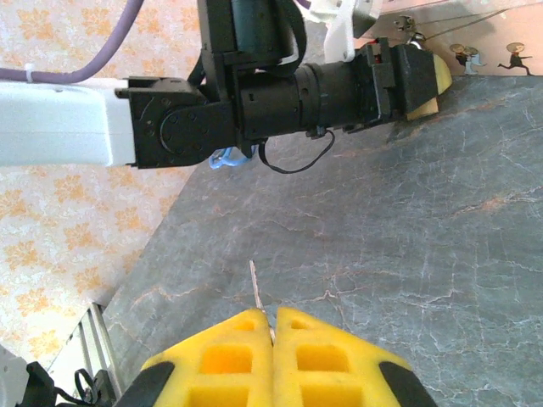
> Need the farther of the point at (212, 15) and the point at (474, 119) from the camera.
The point at (474, 119).
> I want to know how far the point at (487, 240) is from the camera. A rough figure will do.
23 centimeters.
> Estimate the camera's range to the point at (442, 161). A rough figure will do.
29 centimeters.
